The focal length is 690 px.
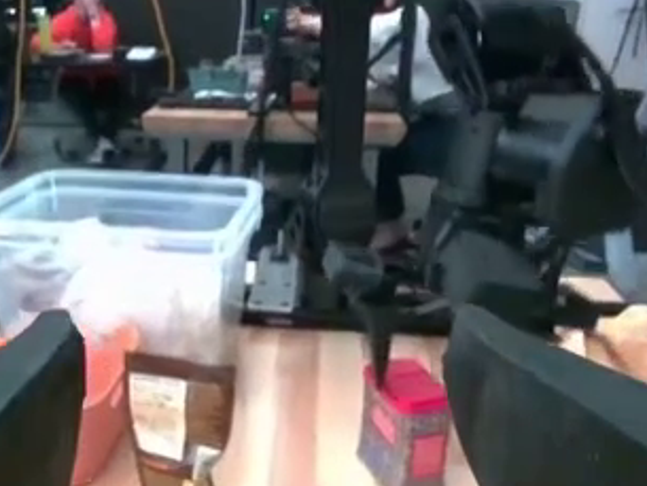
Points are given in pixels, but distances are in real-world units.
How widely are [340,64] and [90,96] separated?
4251 mm

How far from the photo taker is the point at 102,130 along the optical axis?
4.52 meters

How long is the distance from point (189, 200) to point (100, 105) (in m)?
4.09

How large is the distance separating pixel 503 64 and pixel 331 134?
0.868 ft

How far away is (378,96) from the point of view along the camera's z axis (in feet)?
7.89

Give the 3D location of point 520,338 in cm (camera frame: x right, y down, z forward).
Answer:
(2.6, 1.3, 9.8)

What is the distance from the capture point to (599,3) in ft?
17.72

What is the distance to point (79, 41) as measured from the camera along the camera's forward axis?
4.41m

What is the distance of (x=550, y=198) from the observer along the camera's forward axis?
1.342ft

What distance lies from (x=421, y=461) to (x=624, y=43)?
222.76 inches

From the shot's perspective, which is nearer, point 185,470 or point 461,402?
point 461,402

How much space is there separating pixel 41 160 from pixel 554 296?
4.62 m

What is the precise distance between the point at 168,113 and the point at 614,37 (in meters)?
4.41

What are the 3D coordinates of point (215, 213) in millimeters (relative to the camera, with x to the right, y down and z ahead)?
(-124, -34, 766)

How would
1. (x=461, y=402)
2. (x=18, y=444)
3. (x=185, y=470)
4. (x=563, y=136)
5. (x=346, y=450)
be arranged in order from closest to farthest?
(x=18, y=444), (x=461, y=402), (x=563, y=136), (x=185, y=470), (x=346, y=450)

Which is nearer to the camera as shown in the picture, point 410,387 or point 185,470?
point 185,470

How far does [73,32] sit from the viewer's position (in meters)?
4.37

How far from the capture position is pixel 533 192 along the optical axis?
0.43m

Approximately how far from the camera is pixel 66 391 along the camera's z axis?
8.8cm

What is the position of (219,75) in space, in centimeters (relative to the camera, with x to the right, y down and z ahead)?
(-36.3, -57.8, 233.0)

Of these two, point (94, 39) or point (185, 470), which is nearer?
point (185, 470)

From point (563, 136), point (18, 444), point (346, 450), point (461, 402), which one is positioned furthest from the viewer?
point (346, 450)

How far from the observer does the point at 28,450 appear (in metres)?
0.07
